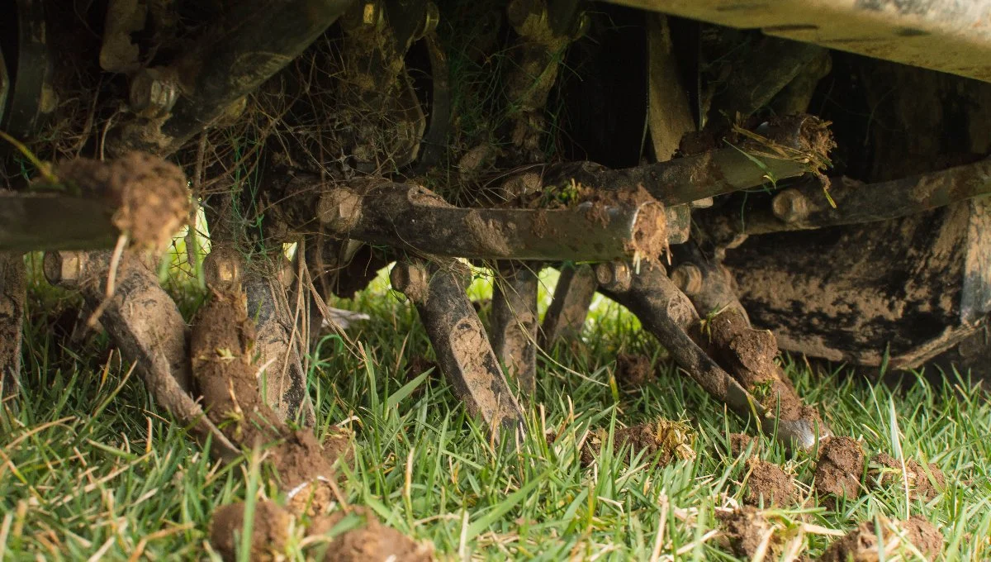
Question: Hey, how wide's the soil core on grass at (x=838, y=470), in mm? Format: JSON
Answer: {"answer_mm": 21}

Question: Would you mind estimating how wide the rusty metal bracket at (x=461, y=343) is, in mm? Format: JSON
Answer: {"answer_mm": 26}

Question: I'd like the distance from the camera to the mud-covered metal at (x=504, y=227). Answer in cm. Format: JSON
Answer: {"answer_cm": 56.5}

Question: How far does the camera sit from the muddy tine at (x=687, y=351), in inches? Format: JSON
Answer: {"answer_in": 28.7}

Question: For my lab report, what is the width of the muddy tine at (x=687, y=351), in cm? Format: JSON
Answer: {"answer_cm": 2.5}

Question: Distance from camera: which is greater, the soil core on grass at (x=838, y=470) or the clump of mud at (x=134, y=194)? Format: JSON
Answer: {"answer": "soil core on grass"}

